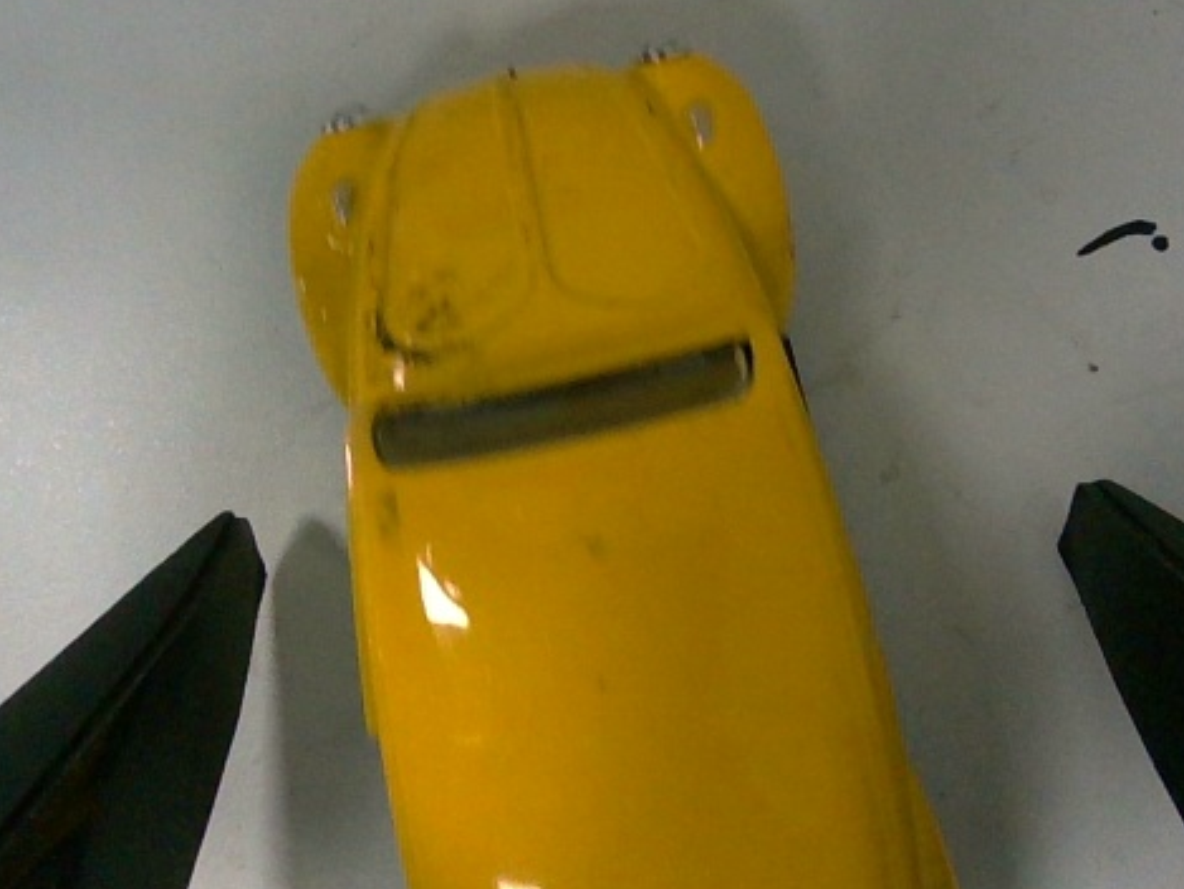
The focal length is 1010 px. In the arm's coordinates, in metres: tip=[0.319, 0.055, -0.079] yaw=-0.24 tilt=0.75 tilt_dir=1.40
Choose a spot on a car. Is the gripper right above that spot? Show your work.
Car: pixel (589, 521)
Spot straight below the gripper: (617, 528)
Gap right in the image ≈ -0.002 m
Gap up in the image ≈ 0.000 m
Image right, in the arm's axes = (cos(yaw), sin(yaw)) = (cos(-0.24), sin(-0.24)) = (0.971, -0.238)
Image up, in the arm's axes = (-sin(yaw), cos(yaw)) = (0.238, 0.971)
Move = gap right × image right + gap up × image up = -0.002 × (0.971, -0.238) + 0.000 × (0.238, 0.971) = (-0.002, 0.000) m
Goal = tip + move = (0.319, 0.055) + (-0.002, 0.000) = (0.317, 0.055) m
Distance to move = √((-0.002)² + 0.000²) = 0.002 m
Lined up (within 0.02 m)? 0.002 < 0.02, so yes
